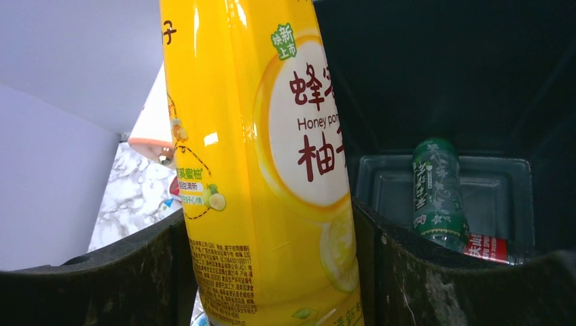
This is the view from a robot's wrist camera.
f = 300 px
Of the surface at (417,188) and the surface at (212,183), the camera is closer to the surface at (212,183).
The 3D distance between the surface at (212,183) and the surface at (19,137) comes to 904 mm.
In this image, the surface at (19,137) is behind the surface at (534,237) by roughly 317 mm.
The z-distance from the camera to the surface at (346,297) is 105 mm.
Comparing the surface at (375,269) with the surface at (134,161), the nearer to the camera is the surface at (375,269).
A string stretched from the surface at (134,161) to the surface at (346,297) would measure 877 mm.
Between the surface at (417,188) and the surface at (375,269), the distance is 351 mm.
